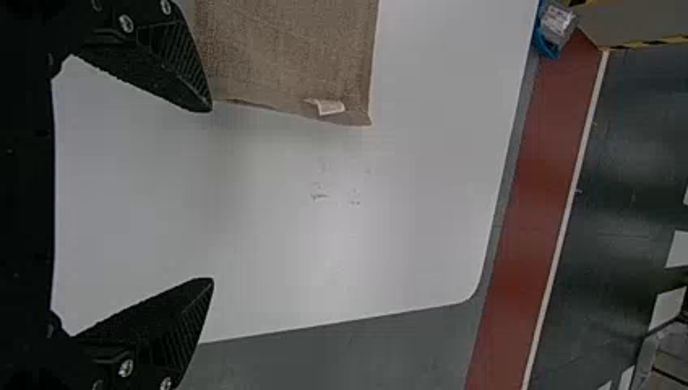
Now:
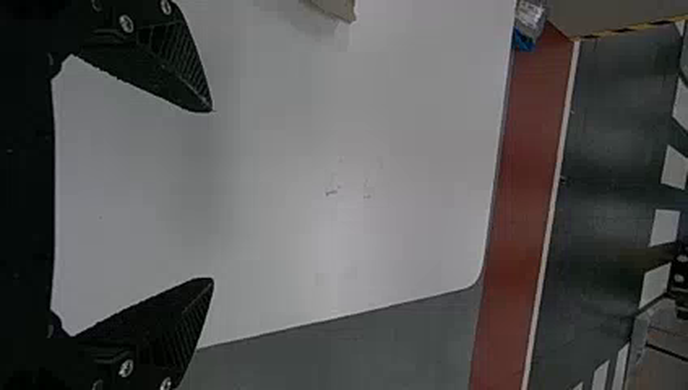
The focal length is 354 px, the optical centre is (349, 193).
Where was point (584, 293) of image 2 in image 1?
[592, 310]
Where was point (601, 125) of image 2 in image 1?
[623, 140]
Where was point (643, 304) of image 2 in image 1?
[653, 327]
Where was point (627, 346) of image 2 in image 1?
[632, 368]
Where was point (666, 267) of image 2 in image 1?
[680, 290]
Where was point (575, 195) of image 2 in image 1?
[590, 210]
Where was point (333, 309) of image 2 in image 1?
[313, 320]
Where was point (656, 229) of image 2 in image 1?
[673, 251]
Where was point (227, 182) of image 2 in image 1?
[203, 181]
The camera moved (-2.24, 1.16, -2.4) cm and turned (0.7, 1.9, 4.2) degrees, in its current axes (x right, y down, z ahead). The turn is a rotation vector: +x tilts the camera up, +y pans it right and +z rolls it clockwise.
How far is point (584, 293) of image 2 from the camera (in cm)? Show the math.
Same point in image 1: (592, 310)
Lens distortion: small
Without the rotation = (592, 310) rotated by (-0.7, -1.9, -4.2) degrees = (584, 295)
Shift in y = 295 - 293 = 2 px, too small to triangulate
Depth by eye ≈ 348.7 cm
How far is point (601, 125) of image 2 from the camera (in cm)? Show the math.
Same point in image 1: (623, 140)
Lens distortion: small
Without the rotation = (623, 140) rotated by (-0.7, -1.9, -4.2) degrees = (600, 127)
Shift in y = 127 - 125 = 2 px, too small to triangulate
Depth by eye ≈ 323.8 cm
